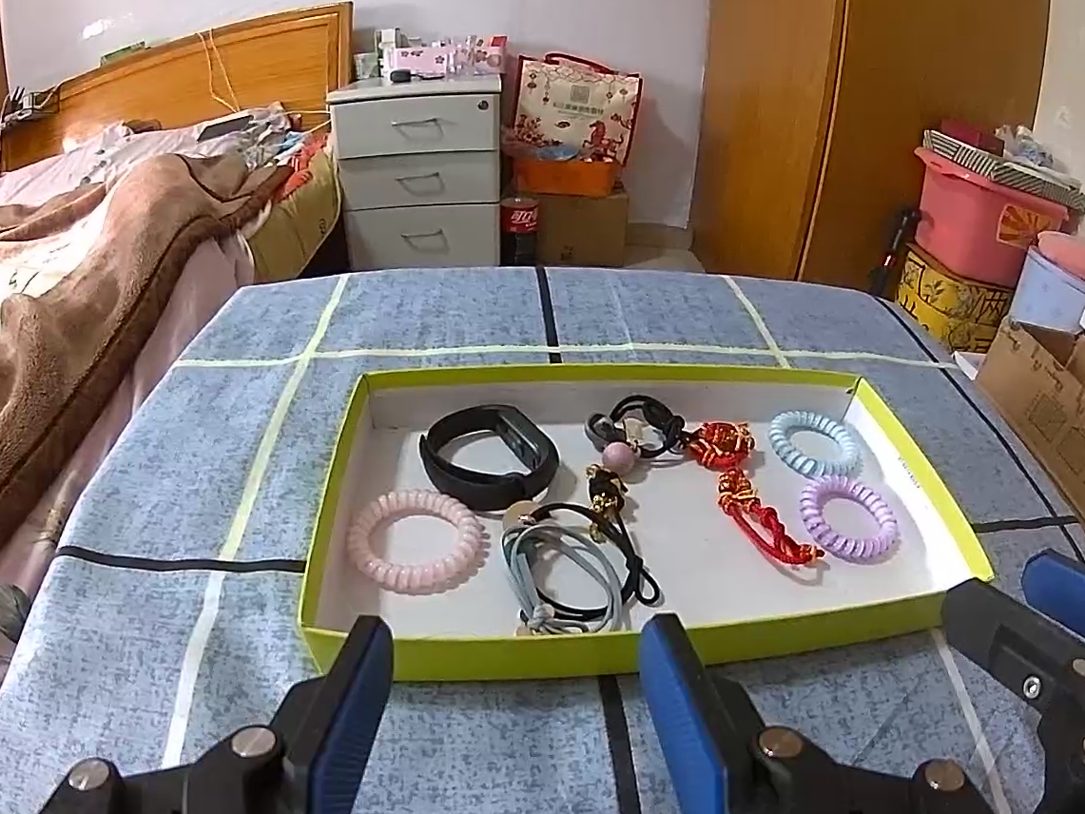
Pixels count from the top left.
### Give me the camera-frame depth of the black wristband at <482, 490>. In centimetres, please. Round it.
25 cm

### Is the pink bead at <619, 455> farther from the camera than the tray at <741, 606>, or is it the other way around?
the pink bead

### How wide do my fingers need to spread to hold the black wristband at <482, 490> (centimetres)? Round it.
6 cm

